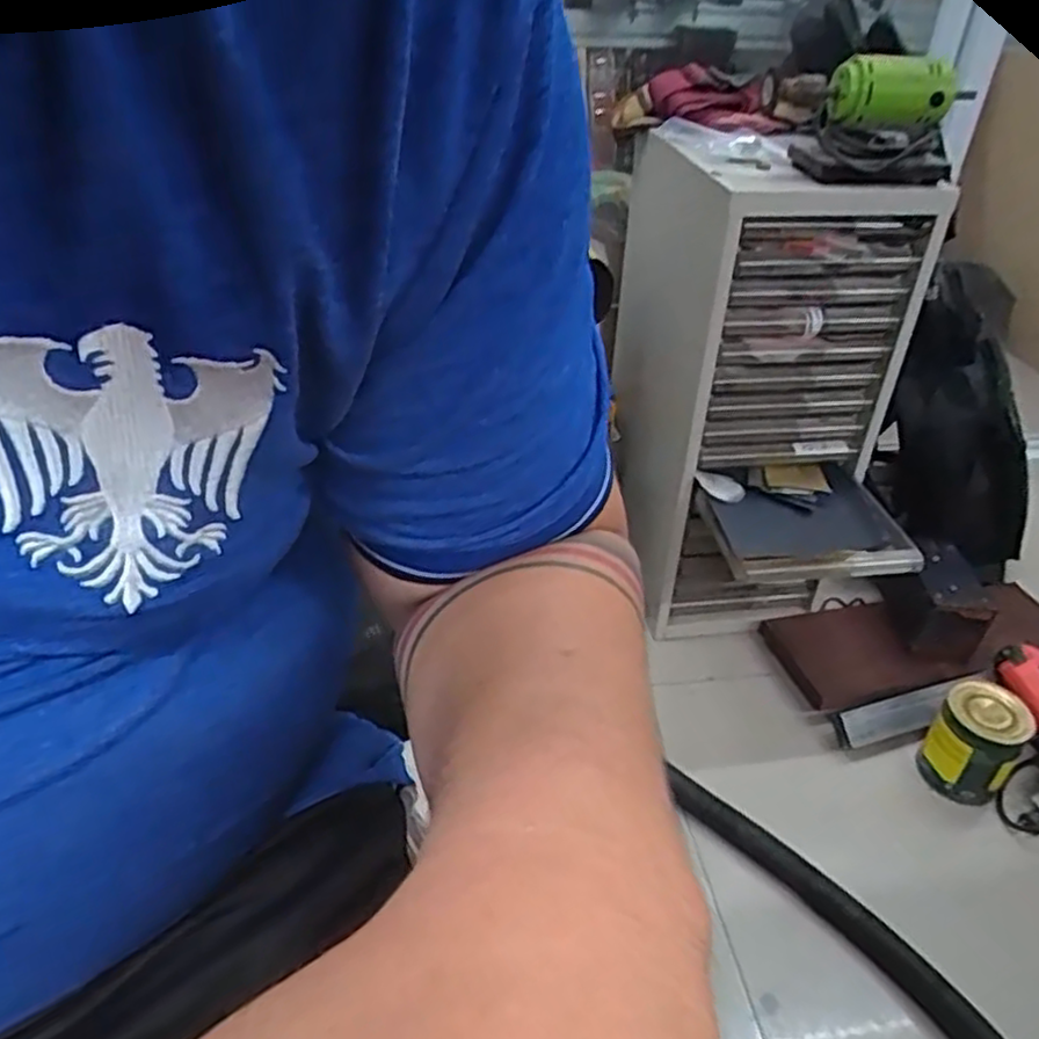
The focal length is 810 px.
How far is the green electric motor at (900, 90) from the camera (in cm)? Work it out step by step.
Endpoints: (826, 90), (959, 90)
True size ≈ 14.3 cm
Size in pixels = 959 - 826 = 133 px
Distance from the camera = focal length * true size / size in pixels = 810 * 14.3 / 133 = 87.1 cm
